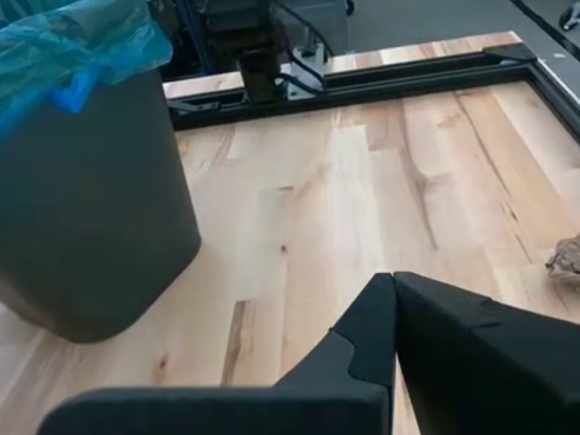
- Relative to the camera, is the surface at (110,240) farther off than the surface at (557,175)?
- no
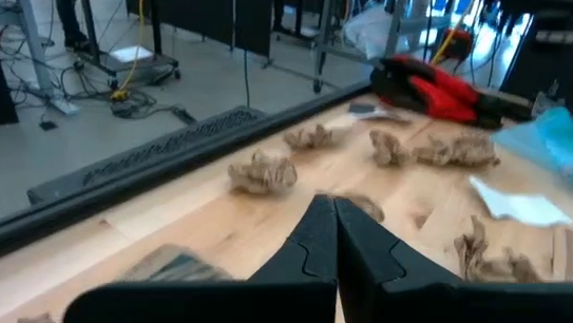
- Relative to the camera, is the surface at (359,31) farther off than the surface at (151,115)?
- yes
